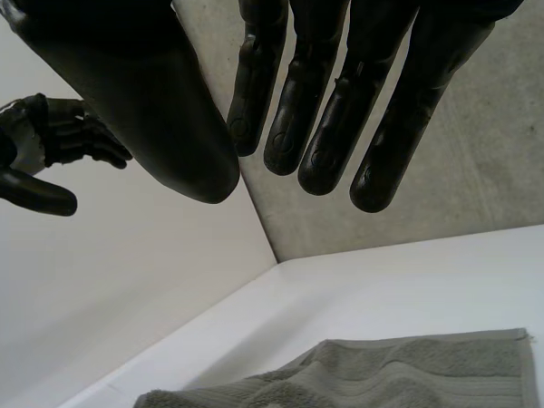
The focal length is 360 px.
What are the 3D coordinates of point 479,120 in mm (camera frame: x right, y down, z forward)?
(340, -138, 587)

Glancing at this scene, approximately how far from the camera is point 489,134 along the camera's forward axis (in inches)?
22.99

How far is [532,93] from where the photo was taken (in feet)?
1.74

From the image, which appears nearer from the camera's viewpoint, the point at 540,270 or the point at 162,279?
the point at 540,270

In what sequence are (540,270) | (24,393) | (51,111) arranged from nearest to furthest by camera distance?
1. (51,111)
2. (540,270)
3. (24,393)

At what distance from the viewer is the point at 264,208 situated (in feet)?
3.35

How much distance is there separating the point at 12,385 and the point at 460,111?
878mm

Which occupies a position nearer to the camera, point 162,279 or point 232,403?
point 232,403

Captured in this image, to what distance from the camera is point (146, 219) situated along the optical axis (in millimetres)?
802

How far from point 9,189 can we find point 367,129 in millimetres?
610

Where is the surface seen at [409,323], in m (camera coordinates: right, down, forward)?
(0.173, 0.150, 0.450)

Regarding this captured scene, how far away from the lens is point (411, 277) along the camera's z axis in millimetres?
576

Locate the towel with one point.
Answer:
(388, 381)

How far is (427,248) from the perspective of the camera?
26.26 inches

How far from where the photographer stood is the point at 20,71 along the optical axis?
26.53 inches

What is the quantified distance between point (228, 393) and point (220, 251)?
1.828 ft

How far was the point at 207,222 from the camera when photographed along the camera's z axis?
35.74 inches

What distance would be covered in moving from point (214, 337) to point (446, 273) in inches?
16.11
